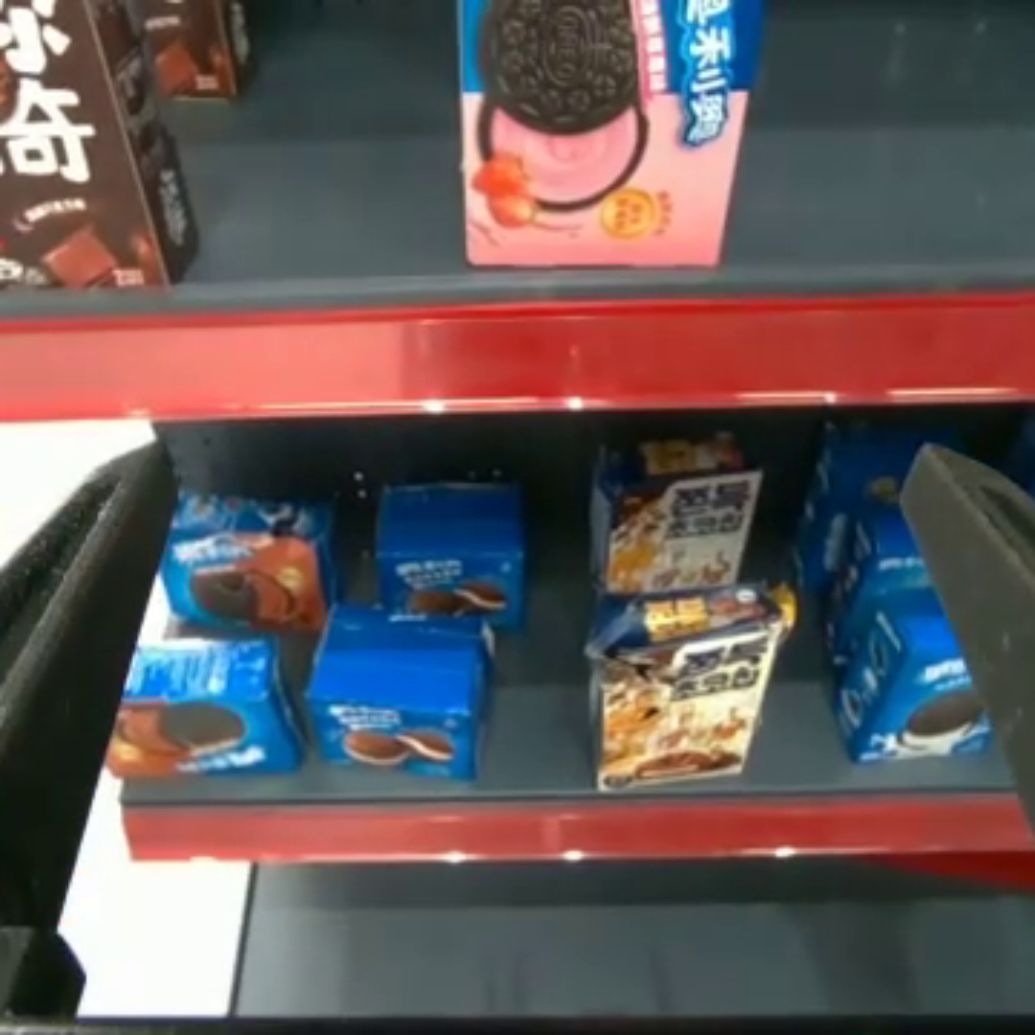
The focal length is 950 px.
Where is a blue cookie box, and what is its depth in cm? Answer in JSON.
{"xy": [449, 527], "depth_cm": 68.4}
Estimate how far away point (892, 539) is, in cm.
61.3
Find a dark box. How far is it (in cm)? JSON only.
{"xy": [1, 84], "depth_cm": 29.2}
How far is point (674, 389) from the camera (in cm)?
34.7
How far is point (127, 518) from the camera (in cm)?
11.1
